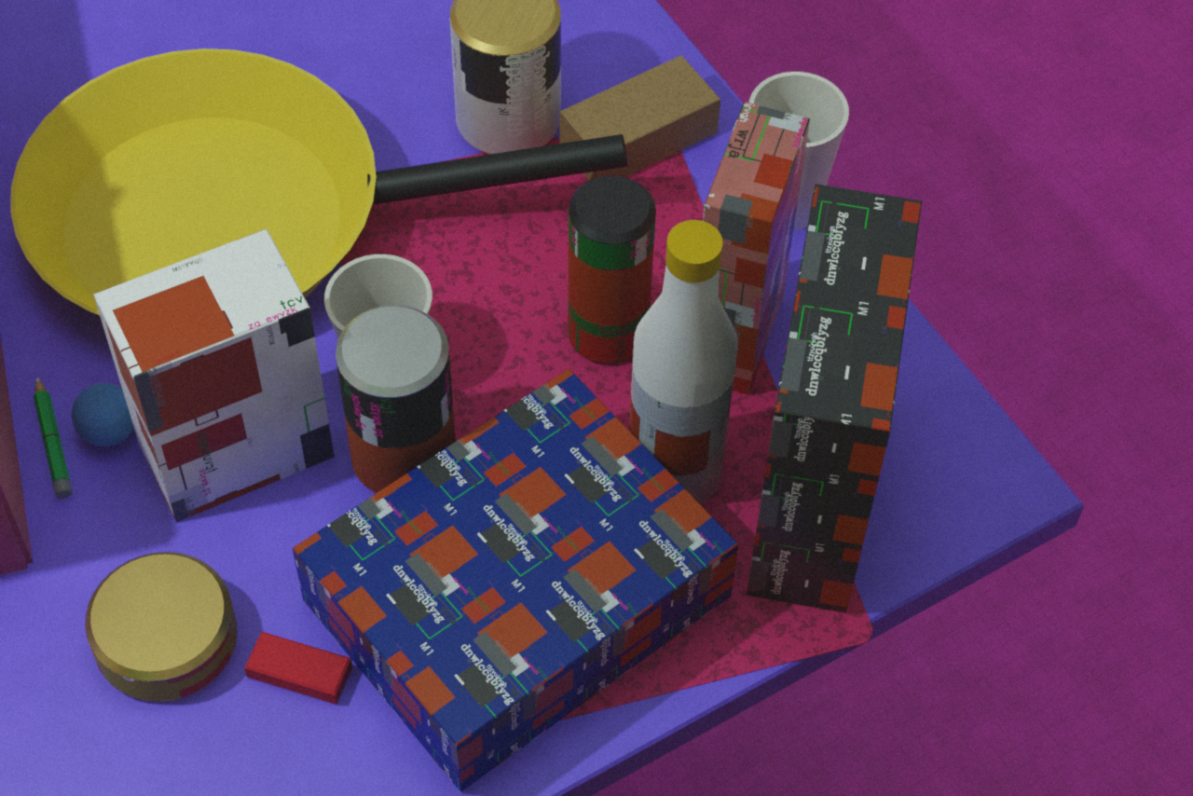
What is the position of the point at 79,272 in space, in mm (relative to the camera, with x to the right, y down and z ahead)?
(-344, -83, 1399)

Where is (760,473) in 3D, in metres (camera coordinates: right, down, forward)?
(0.103, 0.048, 1.324)

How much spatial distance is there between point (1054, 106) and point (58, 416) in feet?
5.402

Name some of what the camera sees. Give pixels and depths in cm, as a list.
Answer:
- block [298, 667]: 122.9 cm
- box [219, 373]: 120.2 cm

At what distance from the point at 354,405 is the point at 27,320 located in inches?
11.12

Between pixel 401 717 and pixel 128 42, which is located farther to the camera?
pixel 128 42

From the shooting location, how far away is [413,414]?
123.0cm

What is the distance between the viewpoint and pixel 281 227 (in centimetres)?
142.3

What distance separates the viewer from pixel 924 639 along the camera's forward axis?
2.228 meters

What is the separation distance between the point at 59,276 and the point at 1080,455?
4.405 feet

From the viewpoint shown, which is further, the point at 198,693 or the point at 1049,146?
the point at 1049,146

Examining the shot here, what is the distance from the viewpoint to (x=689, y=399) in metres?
1.207

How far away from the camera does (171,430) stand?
122.2 cm

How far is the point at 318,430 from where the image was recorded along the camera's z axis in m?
1.294

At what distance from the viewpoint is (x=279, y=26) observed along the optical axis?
1.534m

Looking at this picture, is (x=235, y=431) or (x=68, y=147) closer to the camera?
(x=235, y=431)

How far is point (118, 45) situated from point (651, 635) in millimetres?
619

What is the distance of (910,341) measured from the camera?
1.385 meters
